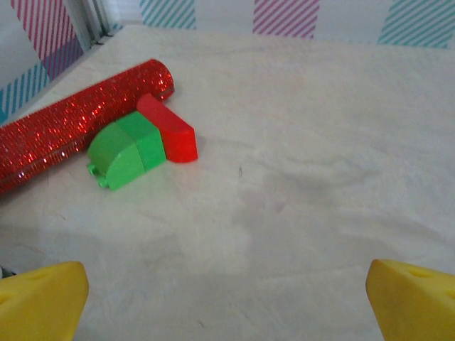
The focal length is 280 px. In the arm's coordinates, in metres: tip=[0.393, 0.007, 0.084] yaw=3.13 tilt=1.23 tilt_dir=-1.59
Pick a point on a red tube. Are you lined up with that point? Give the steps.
Red tube: at (71, 128)
Where the gripper would land, going straight down: (224, 333)
Error right in the image ≈ -0.113 m
Error up in the image ≈ 0.129 m
Image right, in the arm's axes = (cos(yaw), sin(yaw)) = (cos(3.13), sin(3.13)) = (-1.000, 0.012)
Image up, in the arm's axes = (-sin(yaw), cos(yaw)) = (-0.012, -1.000)
Move = error right × image right + error up × image up = -0.113 × (-1.000, 0.012) + 0.129 × (-0.012, -1.000) = (0.111, -0.130) m
New position = tip + move = (0.393, 0.007) + (0.111, -0.130) = (0.504, -0.123) m
Distance to move = √(0.111² + (-0.130)²) = 0.171 m
Lined up (within 0.02 m)? 0.171 ≥ 0.02, so no
